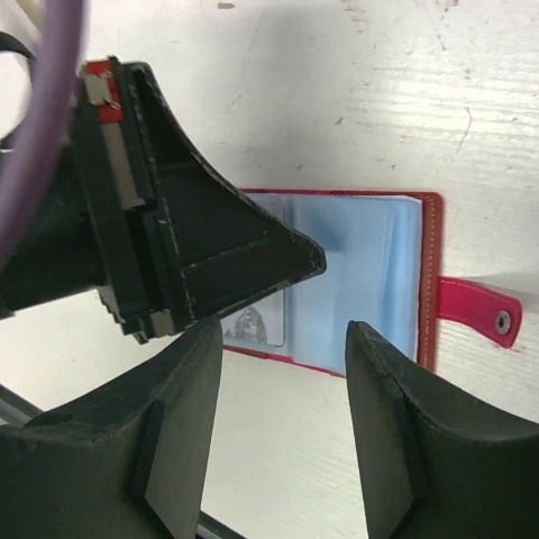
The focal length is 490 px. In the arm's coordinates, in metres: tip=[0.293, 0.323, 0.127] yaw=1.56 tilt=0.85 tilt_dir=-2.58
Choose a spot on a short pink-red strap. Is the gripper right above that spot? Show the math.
Short pink-red strap: at (478, 308)
Spot straight below the gripper: (402, 269)
Offset right in the image ≈ 0.037 m
Offset up in the image ≈ -0.016 m
Image right, in the arm's axes = (cos(yaw), sin(yaw)) = (cos(1.56), sin(1.56)) = (0.011, 1.000)
Image up, in the arm's axes = (-sin(yaw), cos(yaw)) = (-1.000, 0.011)
Move = offset right × image right + offset up × image up = 0.037 × (0.011, 1.000) + (-0.016) × (-1.000, 0.011) = (0.016, 0.037) m
New position = tip + move = (0.293, 0.323) + (0.016, 0.037) = (0.309, 0.360) m
Distance to move = √(0.016² + 0.037²) = 0.040 m
Lined up (within 0.02 m)? 0.040 ≥ 0.02, so no
